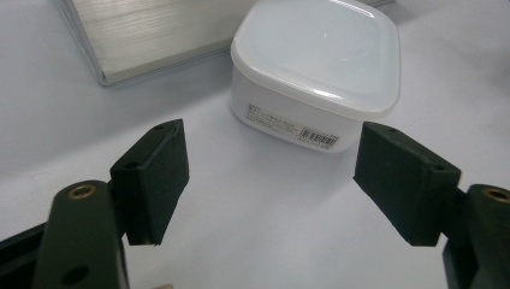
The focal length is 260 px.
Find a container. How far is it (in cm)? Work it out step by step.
Pixel: (315, 51)
Endpoints: (233, 76), (398, 76)
Apparent size = 398 − 233 = 165 px
Real size ≈ 11.1 cm
Depth = focal length × real size ÷ apparent size = 260 × 11.1 ÷ 165 = 17.5 cm
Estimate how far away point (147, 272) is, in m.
0.14
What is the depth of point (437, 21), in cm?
36.4
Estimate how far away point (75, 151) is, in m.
0.17
